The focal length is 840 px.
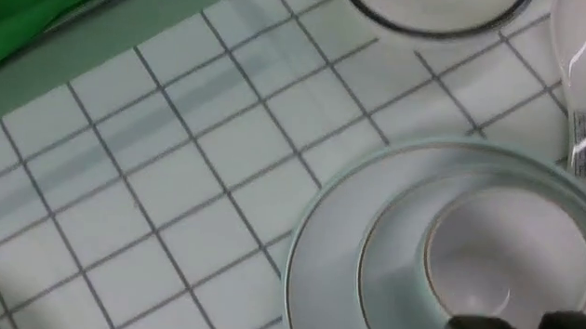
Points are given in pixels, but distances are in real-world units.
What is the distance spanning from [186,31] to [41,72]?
9.2cm

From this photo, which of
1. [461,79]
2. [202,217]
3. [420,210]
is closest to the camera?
[420,210]

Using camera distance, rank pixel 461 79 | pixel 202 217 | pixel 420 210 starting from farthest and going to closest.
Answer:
pixel 461 79 > pixel 202 217 > pixel 420 210

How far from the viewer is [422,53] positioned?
508mm

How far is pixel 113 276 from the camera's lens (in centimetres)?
45.9

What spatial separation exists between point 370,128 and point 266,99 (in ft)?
0.20

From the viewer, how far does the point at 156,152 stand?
1.586ft

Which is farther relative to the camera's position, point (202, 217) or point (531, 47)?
point (531, 47)

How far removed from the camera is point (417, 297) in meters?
0.44

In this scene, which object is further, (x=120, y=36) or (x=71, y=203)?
(x=120, y=36)

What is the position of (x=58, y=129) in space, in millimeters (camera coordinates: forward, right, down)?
(487, -139, -21)

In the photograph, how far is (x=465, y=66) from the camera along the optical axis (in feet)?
1.66

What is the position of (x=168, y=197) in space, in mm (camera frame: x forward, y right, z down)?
(475, -71, 19)

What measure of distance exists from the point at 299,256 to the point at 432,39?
135mm

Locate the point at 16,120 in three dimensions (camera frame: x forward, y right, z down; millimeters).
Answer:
(488, -165, -27)

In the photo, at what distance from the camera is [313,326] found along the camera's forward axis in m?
0.44

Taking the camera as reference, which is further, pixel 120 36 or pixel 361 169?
pixel 120 36

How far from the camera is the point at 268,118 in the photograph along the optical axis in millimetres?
492

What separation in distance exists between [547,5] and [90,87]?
0.27m

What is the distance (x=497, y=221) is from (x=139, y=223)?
0.19 metres

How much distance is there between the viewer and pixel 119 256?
46.3 cm

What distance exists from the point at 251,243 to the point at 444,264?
107 mm

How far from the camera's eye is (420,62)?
1.661 feet
